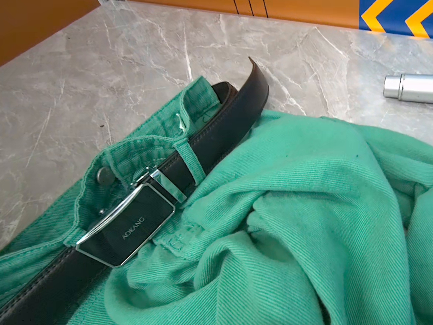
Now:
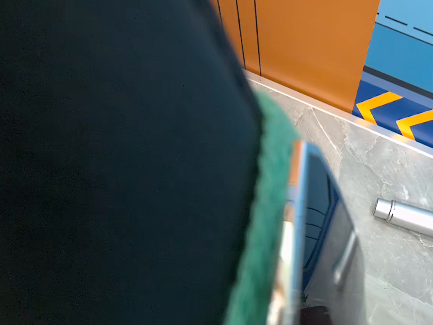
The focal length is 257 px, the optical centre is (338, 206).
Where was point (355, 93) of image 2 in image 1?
[358, 3]
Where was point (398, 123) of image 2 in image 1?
[407, 23]
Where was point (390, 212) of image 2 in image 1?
[400, 86]
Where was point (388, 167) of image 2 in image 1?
[398, 59]
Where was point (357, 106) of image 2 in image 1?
[362, 17]
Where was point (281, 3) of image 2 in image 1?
out of view
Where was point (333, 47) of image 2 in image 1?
out of view
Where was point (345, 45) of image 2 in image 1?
out of view
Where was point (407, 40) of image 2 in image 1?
out of view
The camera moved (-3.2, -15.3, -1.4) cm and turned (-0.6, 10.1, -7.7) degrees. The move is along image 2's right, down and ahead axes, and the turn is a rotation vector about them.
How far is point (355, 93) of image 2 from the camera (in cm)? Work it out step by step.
In image 1: (358, 3)
Lens distortion: small, but non-square pixels can throw off triangulation
Estimated depth ≈ 48.6 cm
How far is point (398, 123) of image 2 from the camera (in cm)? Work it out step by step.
In image 1: (407, 23)
Lens distortion: small, but non-square pixels can throw off triangulation
Estimated depth ≈ 50.1 cm
